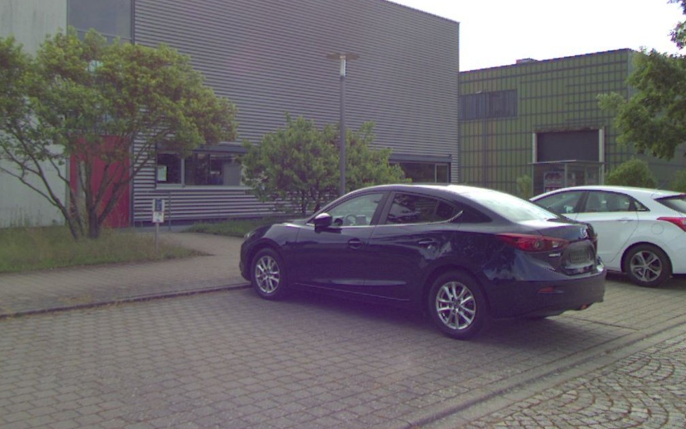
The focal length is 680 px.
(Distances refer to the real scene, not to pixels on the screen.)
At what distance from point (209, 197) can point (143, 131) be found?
1087 centimetres

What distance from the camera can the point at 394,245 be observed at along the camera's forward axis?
710cm

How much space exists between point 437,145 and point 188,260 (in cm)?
2033

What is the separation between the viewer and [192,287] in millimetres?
8680

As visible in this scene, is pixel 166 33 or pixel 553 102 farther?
pixel 553 102

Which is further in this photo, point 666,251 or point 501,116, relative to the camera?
point 501,116

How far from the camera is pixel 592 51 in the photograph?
47.6 m

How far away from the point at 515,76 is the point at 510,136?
4.34 meters

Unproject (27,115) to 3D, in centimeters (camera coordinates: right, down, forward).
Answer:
(-507, -153, 1045)

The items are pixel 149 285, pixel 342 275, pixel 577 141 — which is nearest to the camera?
pixel 342 275

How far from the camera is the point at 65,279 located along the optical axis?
898 centimetres

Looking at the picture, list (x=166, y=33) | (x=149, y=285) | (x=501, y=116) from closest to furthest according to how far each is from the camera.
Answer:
(x=149, y=285)
(x=166, y=33)
(x=501, y=116)

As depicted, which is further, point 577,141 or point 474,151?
point 474,151

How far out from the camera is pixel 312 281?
7.92m

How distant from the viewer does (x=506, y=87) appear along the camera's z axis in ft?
170

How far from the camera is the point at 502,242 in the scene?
20.8ft

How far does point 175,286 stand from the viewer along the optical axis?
8.66m

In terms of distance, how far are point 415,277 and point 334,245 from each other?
111cm

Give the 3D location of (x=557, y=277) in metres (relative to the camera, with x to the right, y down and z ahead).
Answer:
(1.88, 0.53, 6.22)

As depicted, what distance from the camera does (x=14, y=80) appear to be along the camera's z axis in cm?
1025

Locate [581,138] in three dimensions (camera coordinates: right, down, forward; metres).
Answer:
(16.56, -5.18, 48.73)

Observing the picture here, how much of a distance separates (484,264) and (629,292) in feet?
14.0

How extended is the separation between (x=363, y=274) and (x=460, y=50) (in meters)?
25.7
